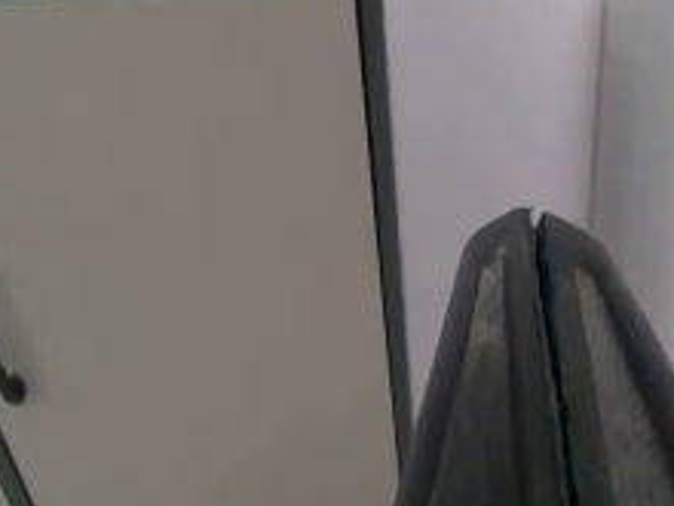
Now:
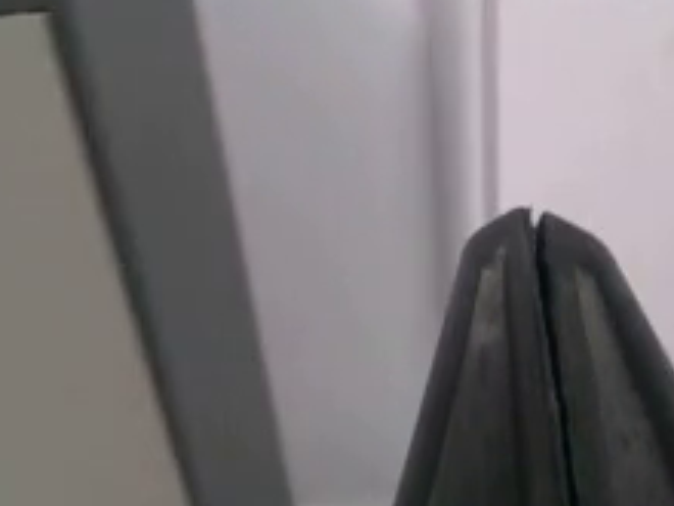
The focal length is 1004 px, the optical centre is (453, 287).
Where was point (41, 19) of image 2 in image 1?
out of view
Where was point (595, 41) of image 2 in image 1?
out of view
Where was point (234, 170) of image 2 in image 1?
[401, 146]
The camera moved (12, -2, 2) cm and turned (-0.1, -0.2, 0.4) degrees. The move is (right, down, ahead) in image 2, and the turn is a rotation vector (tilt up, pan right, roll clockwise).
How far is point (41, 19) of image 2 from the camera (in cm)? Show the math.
Match in image 1: out of view, so can't triangulate
Depth ≈ 39.0 cm
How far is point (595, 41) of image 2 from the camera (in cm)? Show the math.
Match in image 1: out of view, so can't triangulate
Depth ≈ 41.3 cm
